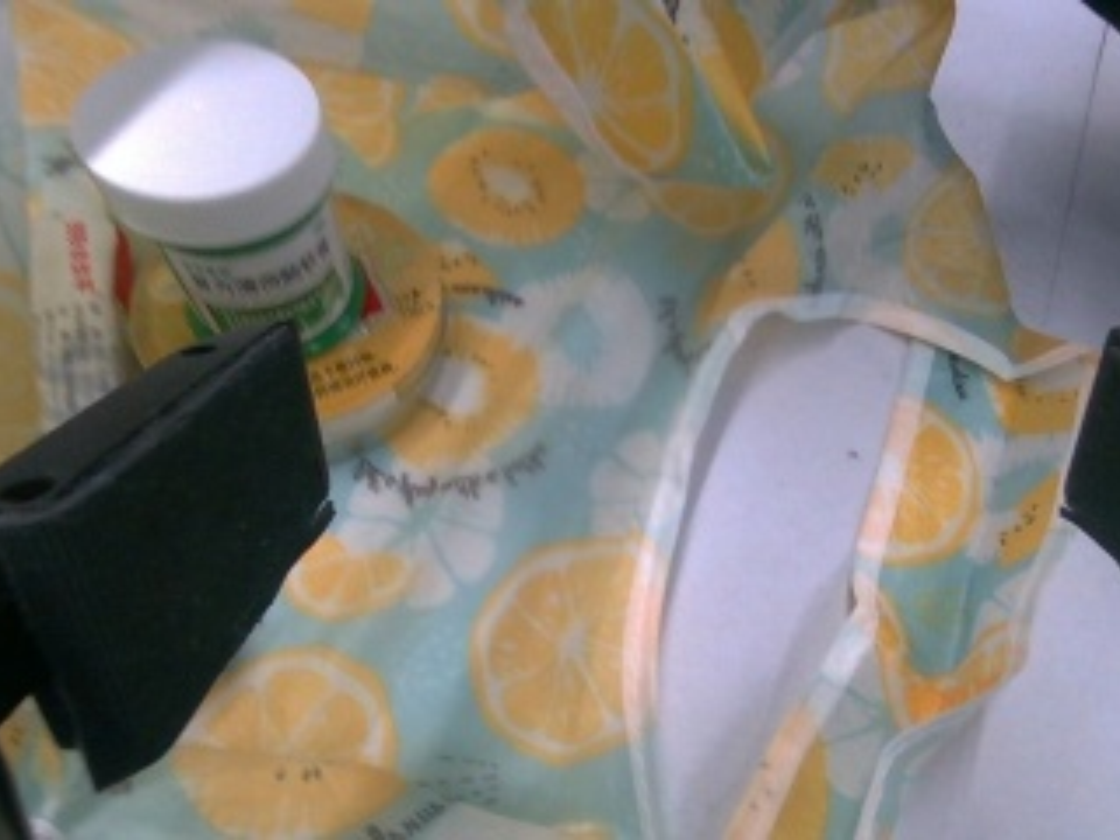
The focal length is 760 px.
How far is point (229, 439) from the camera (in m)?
0.071
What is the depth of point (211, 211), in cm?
12.9
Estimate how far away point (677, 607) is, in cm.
18.2
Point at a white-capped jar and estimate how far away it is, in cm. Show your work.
Position in the image: (204, 148)
Opposite edges: (159, 244), (331, 143)
Apparent size = √((331 - 159)² + (244 - 143)²) = 199 px
Actual size ≈ 3.5 cm
Distance = focal length · actual size / apparent size = 760 · 3.5 / 199 = 13.4 cm
